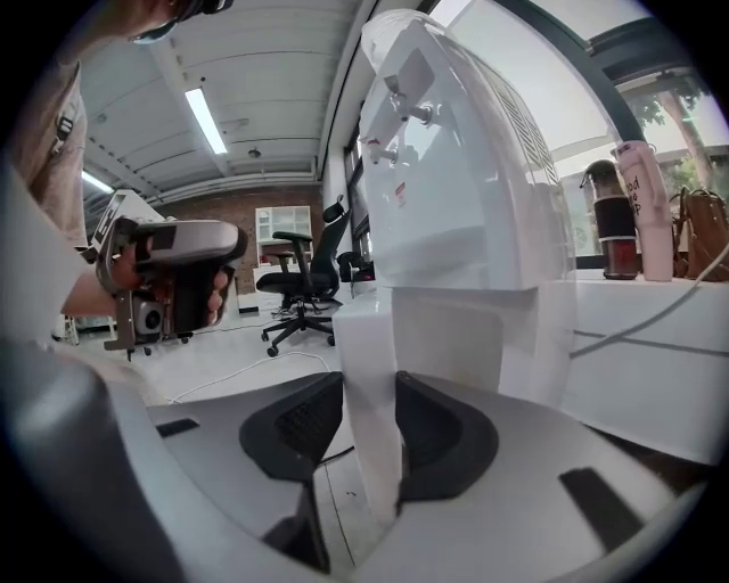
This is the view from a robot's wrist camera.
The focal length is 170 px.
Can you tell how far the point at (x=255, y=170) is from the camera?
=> about 265 centimeters
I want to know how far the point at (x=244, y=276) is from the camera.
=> about 286 centimeters
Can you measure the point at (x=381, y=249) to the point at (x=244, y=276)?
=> about 350 centimeters
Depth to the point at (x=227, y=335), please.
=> about 146 centimeters
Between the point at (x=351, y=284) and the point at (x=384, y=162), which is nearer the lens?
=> the point at (x=384, y=162)
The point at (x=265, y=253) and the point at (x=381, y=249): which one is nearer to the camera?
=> the point at (x=381, y=249)
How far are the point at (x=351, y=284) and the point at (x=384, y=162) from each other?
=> about 144 centimeters
